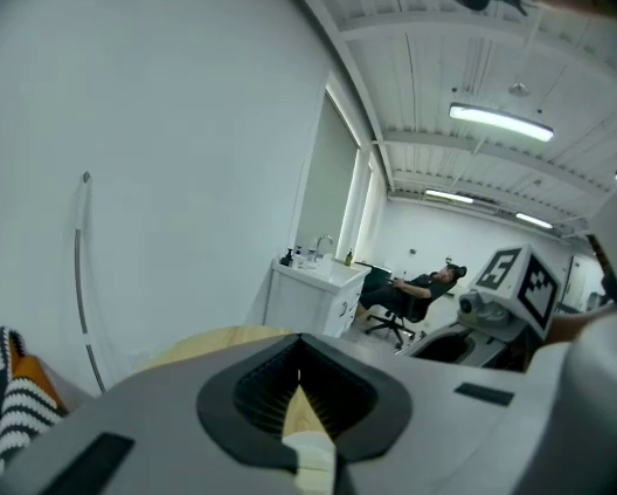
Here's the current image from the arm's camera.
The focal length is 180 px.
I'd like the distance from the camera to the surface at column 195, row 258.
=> About 23.0 inches.
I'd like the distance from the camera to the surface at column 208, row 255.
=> About 24.8 inches.
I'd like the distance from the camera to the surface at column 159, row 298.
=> About 19.1 inches.
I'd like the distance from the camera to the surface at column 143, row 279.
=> About 16.8 inches.
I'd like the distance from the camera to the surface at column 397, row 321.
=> About 58.3 inches.
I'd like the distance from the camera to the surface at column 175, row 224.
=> About 19.4 inches.
